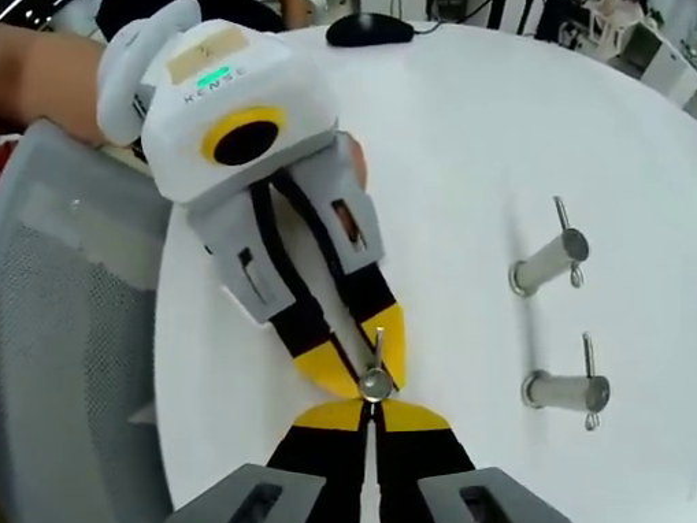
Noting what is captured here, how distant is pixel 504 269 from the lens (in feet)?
0.582

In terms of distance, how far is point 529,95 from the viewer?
0.789 feet

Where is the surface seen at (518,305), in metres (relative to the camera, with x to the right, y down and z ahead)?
(0.113, 0.029, 0.168)

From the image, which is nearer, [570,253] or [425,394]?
[570,253]

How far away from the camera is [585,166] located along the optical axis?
203 millimetres

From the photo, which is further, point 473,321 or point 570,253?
point 473,321

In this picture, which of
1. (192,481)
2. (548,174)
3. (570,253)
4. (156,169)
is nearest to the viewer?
(156,169)

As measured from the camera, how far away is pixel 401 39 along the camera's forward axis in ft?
0.910

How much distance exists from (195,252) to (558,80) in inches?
18.34

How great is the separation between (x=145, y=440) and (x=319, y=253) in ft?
0.772

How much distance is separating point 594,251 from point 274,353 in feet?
0.846

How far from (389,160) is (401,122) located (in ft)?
0.155

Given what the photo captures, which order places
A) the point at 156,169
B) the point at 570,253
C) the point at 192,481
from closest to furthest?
the point at 156,169, the point at 570,253, the point at 192,481

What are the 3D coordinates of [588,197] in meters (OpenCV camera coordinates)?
(0.215, -0.061, 0.191)

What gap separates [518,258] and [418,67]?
0.231 metres

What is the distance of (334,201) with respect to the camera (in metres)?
0.133

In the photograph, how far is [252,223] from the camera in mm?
128

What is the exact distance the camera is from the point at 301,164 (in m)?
0.130

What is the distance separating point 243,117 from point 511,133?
0.245 meters

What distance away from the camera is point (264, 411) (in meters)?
0.159

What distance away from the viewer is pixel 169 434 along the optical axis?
0.155 meters

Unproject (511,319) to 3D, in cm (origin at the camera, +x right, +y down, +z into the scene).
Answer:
(10.6, 3.8, 16.5)

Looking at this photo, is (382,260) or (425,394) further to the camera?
(382,260)
